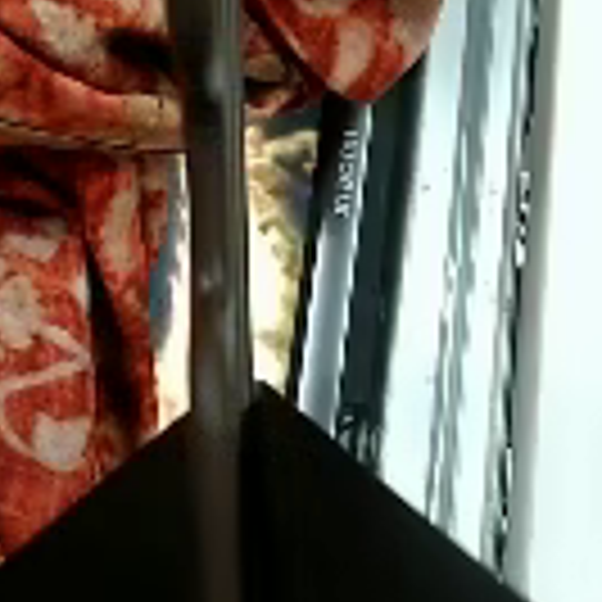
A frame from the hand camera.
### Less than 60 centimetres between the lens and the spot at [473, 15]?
yep

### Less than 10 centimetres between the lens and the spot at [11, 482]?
nope

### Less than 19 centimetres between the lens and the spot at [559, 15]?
nope

